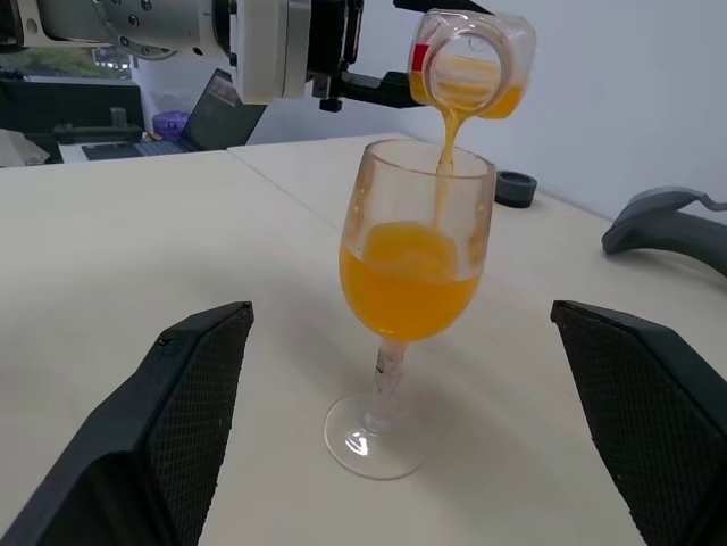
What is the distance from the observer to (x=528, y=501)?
0.246m

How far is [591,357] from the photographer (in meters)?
0.087

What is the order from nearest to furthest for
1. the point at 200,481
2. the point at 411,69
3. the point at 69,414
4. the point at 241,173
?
the point at 200,481 < the point at 411,69 < the point at 69,414 < the point at 241,173

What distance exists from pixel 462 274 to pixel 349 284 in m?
0.053

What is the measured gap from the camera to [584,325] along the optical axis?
0.296ft

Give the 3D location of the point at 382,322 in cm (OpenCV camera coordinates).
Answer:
(1.2, 2.3, 21.0)

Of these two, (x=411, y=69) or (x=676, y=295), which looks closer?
(x=411, y=69)

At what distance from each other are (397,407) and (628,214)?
1.179 ft

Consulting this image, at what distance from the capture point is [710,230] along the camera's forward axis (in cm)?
47.9

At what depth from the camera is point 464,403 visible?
30.4 cm

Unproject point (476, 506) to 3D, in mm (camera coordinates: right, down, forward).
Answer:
(65, 128, 241)

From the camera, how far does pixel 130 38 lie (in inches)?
9.88

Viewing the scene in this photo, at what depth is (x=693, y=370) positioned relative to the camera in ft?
0.219

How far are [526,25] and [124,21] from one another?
214mm

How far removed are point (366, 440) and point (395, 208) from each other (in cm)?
15.4

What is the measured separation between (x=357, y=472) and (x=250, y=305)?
186 mm

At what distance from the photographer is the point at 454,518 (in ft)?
0.770

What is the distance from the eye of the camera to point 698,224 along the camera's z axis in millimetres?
482

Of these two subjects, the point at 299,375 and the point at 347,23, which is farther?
the point at 299,375

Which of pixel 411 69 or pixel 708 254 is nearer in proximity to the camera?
pixel 411 69

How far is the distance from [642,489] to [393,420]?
0.219m

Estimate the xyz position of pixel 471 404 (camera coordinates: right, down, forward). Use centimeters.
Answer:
(7.8, 9.0, 30.4)

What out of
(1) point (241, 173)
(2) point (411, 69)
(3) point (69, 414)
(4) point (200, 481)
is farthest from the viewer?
(1) point (241, 173)
